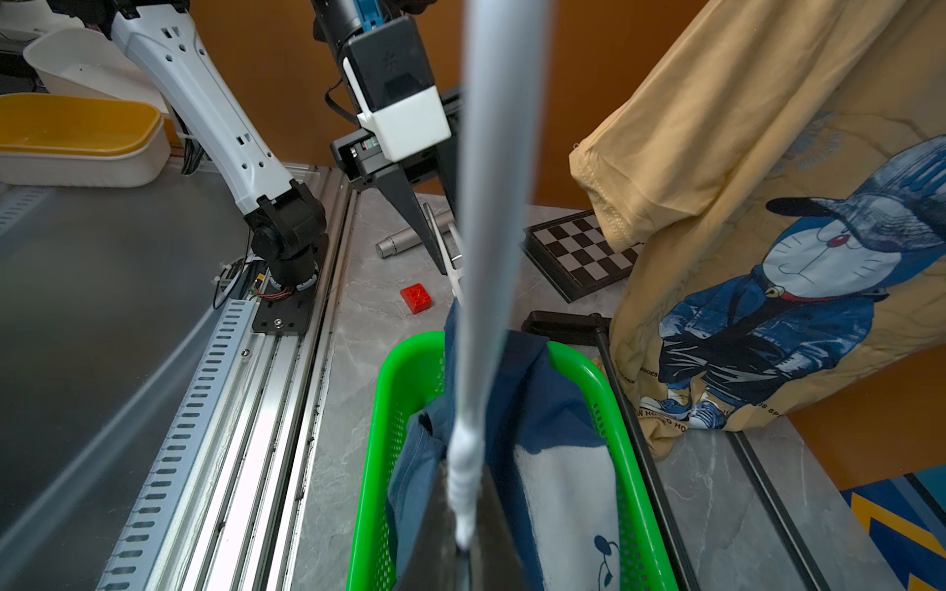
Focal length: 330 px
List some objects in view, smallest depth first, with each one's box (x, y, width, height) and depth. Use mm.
- tan t-shirt: [571, 0, 375, 457], 256 mm
- black metal stand: [726, 432, 104, 159], 373 mm
- green plastic basket: [347, 332, 331, 259], 386 mm
- black metal stand: [522, 311, 178, 280], 525 mm
- red toy block: [400, 284, 33, 31], 525 mm
- checkered chess board: [523, 210, 120, 92], 634 mm

